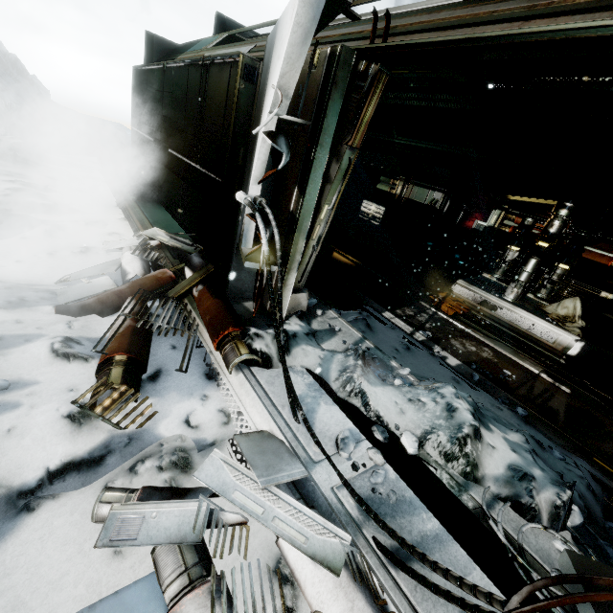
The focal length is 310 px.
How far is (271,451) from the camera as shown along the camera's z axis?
6.91 feet

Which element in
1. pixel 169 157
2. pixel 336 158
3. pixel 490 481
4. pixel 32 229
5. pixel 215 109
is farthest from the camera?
pixel 169 157

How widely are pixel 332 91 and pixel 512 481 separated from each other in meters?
3.47

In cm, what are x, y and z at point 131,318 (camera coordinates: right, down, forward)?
(-170, 12, 298)

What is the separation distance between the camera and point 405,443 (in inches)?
96.6

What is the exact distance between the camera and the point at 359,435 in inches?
97.0

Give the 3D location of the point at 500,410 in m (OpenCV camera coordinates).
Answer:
(2.49, 1.33, 3.93)

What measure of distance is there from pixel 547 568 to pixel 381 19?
14.6ft

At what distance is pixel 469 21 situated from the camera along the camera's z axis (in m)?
2.07

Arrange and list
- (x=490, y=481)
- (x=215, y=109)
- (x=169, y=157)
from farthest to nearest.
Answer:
(x=169, y=157)
(x=215, y=109)
(x=490, y=481)

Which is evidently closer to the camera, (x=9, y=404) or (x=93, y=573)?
(x=93, y=573)

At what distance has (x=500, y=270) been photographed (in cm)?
777

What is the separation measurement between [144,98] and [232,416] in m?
8.55

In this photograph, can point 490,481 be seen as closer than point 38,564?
No

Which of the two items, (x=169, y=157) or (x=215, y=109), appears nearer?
(x=215, y=109)

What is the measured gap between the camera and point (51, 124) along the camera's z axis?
34.2ft

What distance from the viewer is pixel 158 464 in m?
2.06

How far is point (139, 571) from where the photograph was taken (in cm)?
167

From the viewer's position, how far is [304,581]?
5.22 ft

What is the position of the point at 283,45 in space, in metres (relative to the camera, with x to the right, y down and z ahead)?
(-0.15, -1.77, 2.08)

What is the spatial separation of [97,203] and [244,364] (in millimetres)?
6047

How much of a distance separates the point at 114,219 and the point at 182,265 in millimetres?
2871

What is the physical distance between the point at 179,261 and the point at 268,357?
2.47 metres
